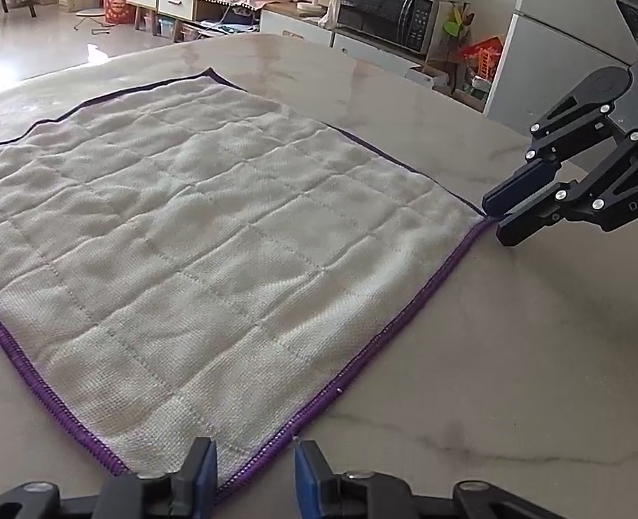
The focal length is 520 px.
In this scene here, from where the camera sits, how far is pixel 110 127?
0.341 metres

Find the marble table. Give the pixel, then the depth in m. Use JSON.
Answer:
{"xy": [513, 407], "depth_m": 0.212}

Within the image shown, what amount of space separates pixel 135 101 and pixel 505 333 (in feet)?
1.035

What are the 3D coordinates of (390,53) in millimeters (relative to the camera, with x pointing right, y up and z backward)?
(321, 885, -2108)

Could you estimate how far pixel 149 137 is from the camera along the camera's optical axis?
0.335 m

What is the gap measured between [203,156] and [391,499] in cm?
27.3

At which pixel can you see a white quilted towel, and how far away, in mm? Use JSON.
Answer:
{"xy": [185, 238], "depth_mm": 254}

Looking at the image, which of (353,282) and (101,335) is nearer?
(101,335)

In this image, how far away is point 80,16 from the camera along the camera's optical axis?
137.75 inches

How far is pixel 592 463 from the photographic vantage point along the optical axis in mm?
195

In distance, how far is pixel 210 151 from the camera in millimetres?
331

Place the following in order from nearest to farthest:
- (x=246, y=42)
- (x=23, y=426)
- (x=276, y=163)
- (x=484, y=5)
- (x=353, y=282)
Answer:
(x=23, y=426) < (x=353, y=282) < (x=276, y=163) < (x=246, y=42) < (x=484, y=5)

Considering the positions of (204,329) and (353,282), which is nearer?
(204,329)

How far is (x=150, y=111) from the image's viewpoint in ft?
1.218

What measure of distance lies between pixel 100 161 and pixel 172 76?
7.13 inches

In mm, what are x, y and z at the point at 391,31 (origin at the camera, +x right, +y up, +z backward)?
(331, 992, -2101)

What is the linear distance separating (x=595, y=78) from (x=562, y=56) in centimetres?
141.4

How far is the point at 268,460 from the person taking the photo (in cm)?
16.6

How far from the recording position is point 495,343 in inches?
9.55
